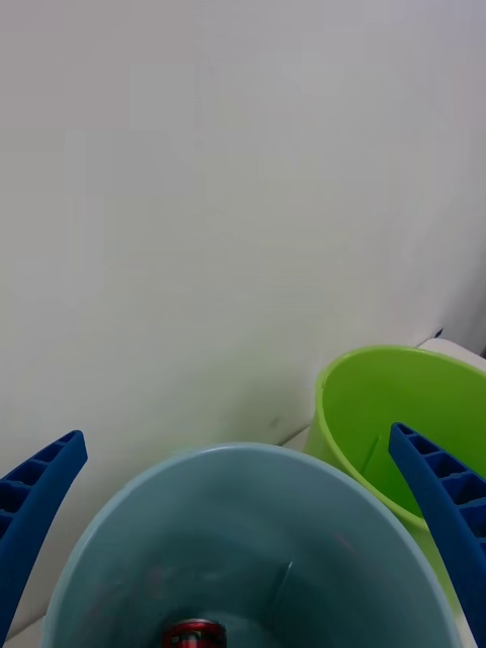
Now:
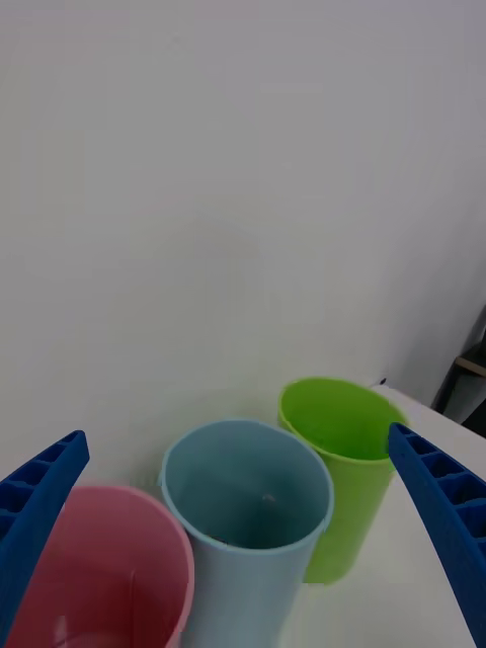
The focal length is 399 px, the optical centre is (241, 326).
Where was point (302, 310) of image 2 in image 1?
[346, 241]
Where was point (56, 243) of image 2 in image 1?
out of view
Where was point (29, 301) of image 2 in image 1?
out of view
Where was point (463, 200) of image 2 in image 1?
out of view
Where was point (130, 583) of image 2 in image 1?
out of view
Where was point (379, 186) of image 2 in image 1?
out of view
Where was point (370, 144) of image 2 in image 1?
out of view
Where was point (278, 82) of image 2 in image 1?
out of view
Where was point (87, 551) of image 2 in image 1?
out of view
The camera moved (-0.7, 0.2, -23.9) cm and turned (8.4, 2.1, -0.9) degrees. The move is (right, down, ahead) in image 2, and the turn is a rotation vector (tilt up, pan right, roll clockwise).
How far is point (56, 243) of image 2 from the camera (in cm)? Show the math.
In image 1: out of view, so can't triangulate
Depth ≈ 35.4 cm
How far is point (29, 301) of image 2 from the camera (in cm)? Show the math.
In image 1: out of view, so can't triangulate
Depth ≈ 35.7 cm
